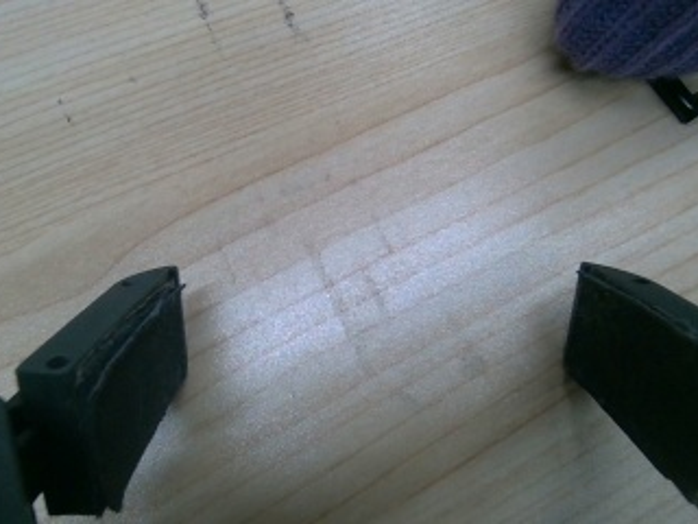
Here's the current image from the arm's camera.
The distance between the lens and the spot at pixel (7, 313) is 0.107 m.
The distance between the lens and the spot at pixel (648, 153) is 0.126 m.
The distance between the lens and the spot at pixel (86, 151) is 0.118 m.
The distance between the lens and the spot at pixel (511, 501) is 0.102 m.
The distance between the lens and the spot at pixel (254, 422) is 0.104 m.
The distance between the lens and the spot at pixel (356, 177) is 0.120 m.
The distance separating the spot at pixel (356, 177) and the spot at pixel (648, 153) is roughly 0.076 m.
